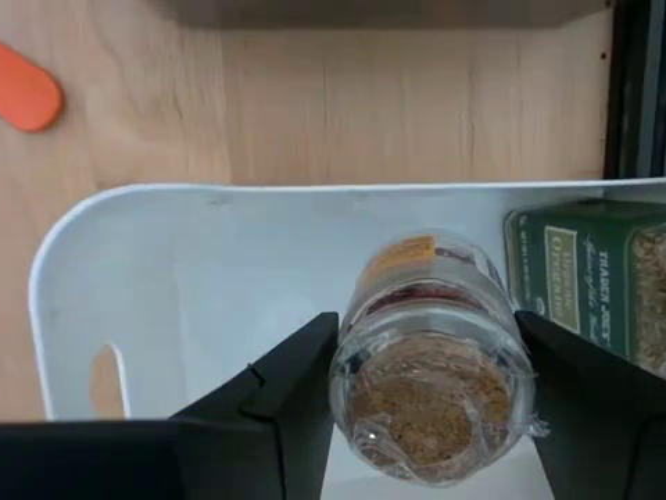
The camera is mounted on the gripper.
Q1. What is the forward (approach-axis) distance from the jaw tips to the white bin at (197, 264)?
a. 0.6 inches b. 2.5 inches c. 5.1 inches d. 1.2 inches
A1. b

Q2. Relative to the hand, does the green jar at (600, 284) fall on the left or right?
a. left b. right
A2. b

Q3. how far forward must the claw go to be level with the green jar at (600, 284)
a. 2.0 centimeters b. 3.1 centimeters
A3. a

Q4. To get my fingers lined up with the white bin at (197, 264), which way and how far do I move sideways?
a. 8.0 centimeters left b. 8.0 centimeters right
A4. a

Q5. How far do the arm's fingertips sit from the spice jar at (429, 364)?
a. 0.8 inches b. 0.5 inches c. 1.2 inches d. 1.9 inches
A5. c

